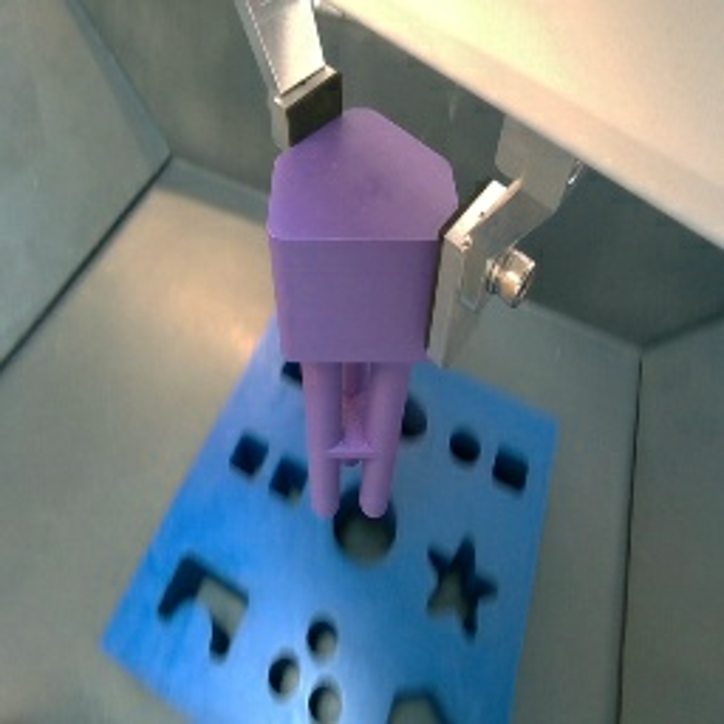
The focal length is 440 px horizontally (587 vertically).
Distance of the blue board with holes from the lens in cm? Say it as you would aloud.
thirty-one centimetres
